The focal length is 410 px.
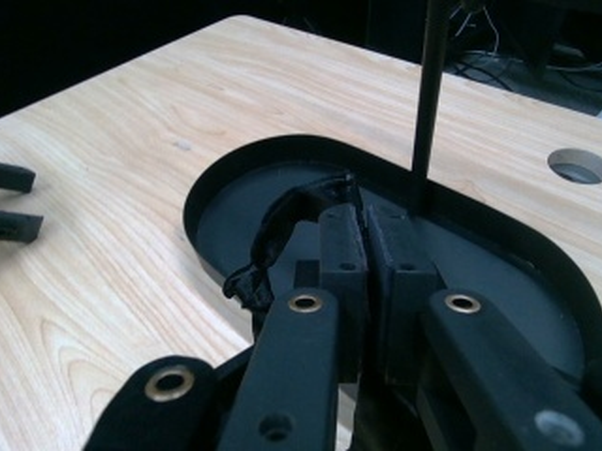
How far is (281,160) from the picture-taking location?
1.232 feet

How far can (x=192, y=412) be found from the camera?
54 mm

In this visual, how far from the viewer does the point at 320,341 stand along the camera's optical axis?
0.06 metres

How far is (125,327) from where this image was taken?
0.28 metres

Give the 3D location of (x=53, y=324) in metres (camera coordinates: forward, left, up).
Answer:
(0.289, 0.168, -0.067)

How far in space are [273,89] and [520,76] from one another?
147.8 cm

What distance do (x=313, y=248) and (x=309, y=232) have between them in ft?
0.06

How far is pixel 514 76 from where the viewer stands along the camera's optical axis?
1.57m

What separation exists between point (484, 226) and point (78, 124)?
1.438 ft

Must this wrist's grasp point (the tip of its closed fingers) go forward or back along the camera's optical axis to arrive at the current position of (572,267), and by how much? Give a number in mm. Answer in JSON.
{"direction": "forward", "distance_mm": 122}

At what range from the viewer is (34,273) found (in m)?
0.32

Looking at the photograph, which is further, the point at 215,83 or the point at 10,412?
the point at 215,83

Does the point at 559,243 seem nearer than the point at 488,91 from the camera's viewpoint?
Yes

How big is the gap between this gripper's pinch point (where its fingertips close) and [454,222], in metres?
0.21

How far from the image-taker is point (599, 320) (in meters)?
0.21

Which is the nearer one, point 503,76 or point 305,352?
point 305,352

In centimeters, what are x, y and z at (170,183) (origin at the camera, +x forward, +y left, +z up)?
(38.1, 11.8, 3.9)

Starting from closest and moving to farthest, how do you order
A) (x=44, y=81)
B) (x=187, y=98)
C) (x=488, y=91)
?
(x=488, y=91), (x=187, y=98), (x=44, y=81)

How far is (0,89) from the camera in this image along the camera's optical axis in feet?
2.44

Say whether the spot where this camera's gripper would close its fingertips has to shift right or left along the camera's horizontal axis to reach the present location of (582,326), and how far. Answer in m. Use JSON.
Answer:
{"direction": "right", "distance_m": 0.150}

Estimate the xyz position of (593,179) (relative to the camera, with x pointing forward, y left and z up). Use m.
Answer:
(0.334, -0.251, 0.040)

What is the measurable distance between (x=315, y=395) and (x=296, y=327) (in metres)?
0.01

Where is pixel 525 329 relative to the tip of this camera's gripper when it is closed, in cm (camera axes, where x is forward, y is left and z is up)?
(12.8, -12.1, -5.7)

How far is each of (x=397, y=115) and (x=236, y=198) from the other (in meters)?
0.19

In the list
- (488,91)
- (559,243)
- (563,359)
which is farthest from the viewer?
(488,91)

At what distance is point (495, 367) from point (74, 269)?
1.092 feet

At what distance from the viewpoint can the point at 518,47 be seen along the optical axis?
4.871 ft
